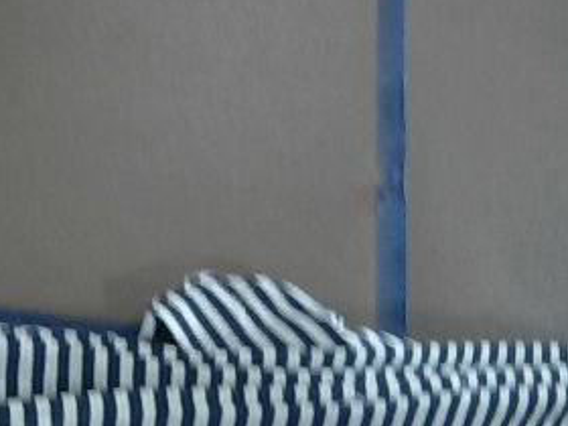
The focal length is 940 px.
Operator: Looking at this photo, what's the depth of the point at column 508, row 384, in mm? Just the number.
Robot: 290
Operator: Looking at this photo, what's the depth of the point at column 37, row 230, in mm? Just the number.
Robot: 249
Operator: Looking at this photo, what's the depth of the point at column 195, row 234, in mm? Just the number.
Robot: 271
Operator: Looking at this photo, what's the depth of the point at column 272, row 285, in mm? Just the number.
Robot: 274
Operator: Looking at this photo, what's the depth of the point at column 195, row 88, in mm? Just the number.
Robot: 283
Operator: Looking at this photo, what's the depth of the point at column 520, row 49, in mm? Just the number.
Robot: 348
